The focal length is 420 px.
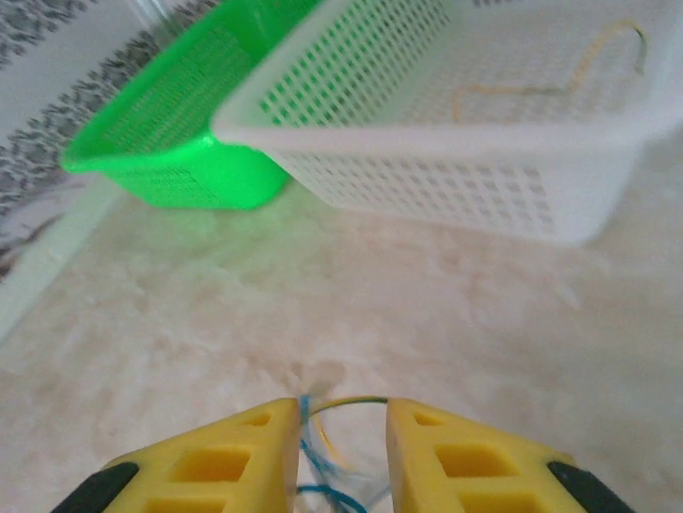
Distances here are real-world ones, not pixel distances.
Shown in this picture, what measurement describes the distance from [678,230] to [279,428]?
0.232m

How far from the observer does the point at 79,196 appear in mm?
493

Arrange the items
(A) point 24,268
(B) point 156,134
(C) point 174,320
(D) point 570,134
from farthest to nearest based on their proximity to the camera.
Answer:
(B) point 156,134
(A) point 24,268
(C) point 174,320
(D) point 570,134

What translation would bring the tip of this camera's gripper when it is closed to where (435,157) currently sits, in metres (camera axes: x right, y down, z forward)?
(0.037, -0.077, 0.076)

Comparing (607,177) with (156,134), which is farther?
(156,134)

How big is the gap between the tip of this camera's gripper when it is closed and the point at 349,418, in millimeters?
137

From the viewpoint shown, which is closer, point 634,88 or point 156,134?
point 634,88

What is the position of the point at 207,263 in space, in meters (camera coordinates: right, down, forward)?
(-0.117, 0.002, 0.366)

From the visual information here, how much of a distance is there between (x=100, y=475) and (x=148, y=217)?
45.6cm

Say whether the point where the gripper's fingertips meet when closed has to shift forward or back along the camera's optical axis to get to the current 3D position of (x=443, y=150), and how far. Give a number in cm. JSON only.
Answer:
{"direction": "forward", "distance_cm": 7.2}

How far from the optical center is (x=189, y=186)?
0.363 metres

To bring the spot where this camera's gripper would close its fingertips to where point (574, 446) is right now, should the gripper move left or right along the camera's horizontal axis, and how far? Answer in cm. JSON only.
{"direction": "right", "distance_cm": 9.6}

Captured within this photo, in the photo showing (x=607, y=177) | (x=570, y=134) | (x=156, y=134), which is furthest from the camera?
(x=156, y=134)

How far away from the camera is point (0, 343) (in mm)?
427

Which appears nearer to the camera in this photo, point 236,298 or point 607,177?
point 607,177

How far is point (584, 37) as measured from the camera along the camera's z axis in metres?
0.334

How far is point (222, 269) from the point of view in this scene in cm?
35.0

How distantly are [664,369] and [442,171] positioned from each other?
0.128 m

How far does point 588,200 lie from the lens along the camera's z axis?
183 millimetres

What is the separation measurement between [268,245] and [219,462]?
281 mm

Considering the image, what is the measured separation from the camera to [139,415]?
286 mm

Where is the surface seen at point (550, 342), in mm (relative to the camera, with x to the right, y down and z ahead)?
(101, 40, 203)

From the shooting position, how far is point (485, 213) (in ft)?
0.749

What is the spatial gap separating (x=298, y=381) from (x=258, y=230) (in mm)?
158

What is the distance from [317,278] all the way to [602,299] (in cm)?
17.3

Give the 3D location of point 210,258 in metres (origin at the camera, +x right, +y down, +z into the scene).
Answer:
(-0.115, -0.003, 0.369)

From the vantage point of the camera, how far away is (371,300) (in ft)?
0.869
